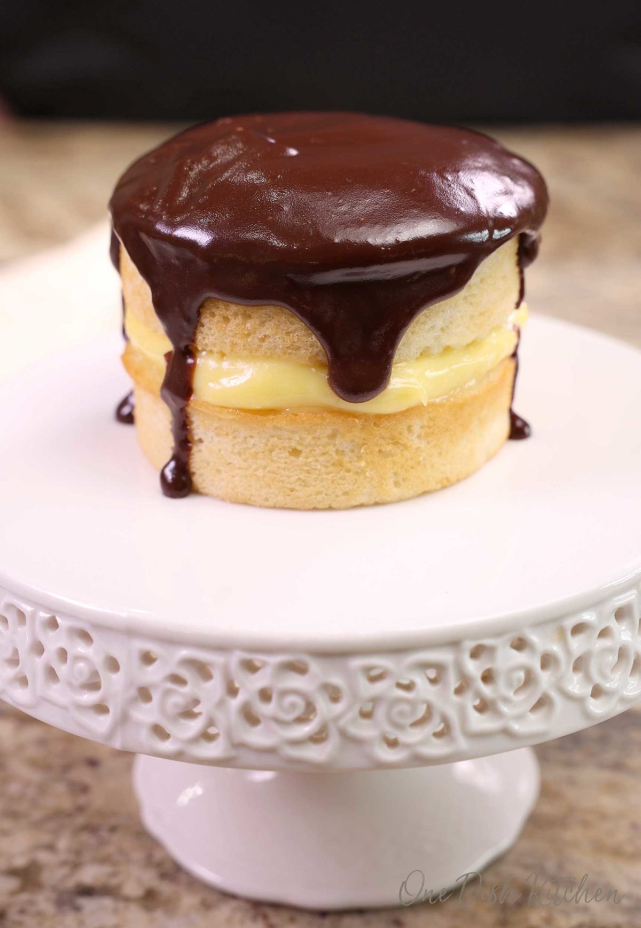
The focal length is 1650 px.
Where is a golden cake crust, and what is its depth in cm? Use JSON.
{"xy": [304, 343], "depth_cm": 38.7}
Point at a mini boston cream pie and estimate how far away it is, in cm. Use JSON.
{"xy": [322, 306], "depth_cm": 37.7}
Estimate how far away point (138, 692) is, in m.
0.367
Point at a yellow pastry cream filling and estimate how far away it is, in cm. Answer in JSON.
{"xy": [314, 379], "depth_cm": 39.0}
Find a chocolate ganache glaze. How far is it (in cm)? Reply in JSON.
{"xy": [319, 235], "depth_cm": 37.0}
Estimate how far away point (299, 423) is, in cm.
39.6
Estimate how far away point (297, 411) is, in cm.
39.6
